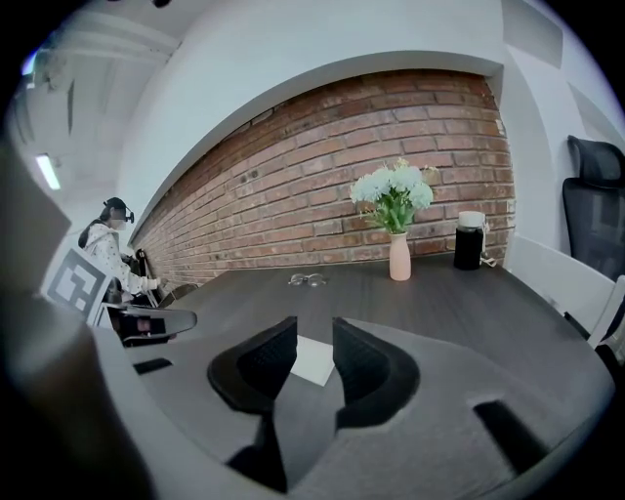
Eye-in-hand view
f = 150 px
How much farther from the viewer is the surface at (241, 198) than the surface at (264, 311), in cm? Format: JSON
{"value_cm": 27.7}
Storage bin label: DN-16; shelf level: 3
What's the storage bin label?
DN-16
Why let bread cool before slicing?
Cooling lets the crumb set, so the bread slices cleanly instead of turning gummy.
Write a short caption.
A gripper reaches over a dark table set against a brick wall.
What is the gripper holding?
Nothing visible
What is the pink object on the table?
It is a vase holding pale flowers and green leaves.
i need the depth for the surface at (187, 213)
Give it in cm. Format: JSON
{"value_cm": 84.4}
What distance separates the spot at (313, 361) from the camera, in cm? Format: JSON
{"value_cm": 18.1}
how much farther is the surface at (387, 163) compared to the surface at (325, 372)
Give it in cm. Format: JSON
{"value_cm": 25.3}
